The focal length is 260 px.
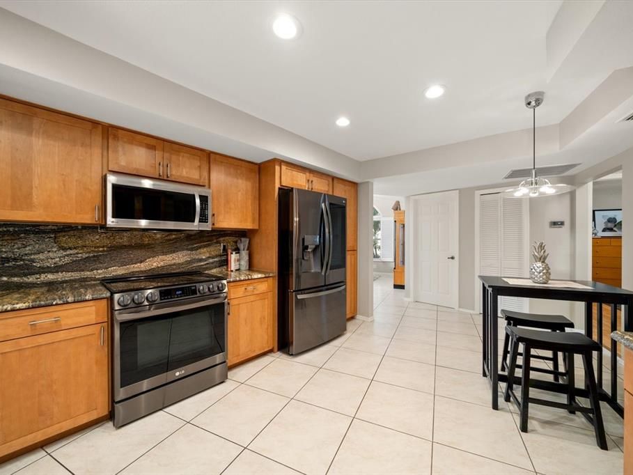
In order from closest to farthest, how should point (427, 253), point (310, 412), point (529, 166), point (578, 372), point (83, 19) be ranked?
point (83, 19), point (310, 412), point (578, 372), point (529, 166), point (427, 253)

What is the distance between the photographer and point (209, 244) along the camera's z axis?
3047 mm

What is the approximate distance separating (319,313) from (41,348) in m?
2.28

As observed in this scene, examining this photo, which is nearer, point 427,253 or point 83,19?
point 83,19

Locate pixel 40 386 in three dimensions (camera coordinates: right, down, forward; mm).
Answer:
(-1658, 904, 1673)

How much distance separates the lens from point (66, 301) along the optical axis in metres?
1.73

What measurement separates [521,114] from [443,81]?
3.58 feet

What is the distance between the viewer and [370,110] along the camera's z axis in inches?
96.7

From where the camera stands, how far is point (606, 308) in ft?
15.4

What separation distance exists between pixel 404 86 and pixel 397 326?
3188mm

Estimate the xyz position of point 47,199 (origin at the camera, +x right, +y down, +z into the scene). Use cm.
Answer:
(-182, -26, 188)

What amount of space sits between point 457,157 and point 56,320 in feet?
13.0

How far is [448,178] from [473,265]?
1.67 m

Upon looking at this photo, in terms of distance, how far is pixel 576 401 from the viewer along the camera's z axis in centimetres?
195

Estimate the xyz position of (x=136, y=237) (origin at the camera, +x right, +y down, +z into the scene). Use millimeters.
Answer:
(-1671, -2, 2540)

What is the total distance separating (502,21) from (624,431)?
2.05m

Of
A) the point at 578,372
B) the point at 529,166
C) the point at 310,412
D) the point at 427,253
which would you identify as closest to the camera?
the point at 310,412

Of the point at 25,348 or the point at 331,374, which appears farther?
the point at 331,374

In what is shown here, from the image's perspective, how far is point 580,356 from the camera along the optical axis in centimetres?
282

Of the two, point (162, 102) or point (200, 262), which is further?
point (200, 262)

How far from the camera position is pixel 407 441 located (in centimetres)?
166

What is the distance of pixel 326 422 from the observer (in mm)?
1869

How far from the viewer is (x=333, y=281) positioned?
3321 mm
